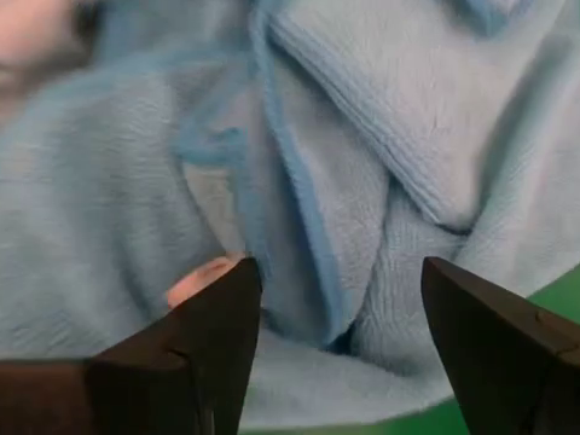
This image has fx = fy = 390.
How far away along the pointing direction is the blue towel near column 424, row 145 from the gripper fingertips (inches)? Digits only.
1.3

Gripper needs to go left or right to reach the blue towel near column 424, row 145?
right

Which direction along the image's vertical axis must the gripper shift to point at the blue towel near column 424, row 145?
up

